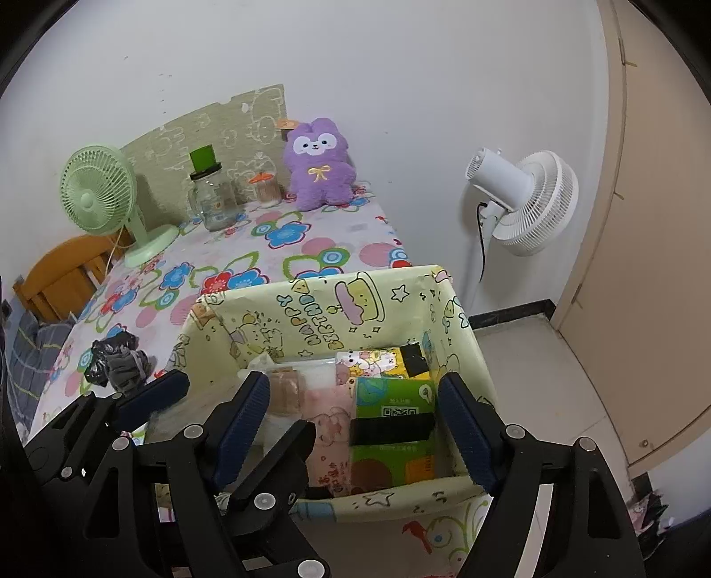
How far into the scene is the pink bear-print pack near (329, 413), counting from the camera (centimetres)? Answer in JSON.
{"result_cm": 18.2}
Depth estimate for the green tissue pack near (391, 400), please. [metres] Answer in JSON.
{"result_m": 0.161}
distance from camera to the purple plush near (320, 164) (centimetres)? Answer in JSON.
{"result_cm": 48.6}
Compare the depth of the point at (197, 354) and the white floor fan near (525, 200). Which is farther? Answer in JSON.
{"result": "white floor fan near (525, 200)"}
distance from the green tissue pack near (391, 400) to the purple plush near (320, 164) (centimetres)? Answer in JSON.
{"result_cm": 47.5}
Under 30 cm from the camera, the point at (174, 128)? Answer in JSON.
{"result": false}
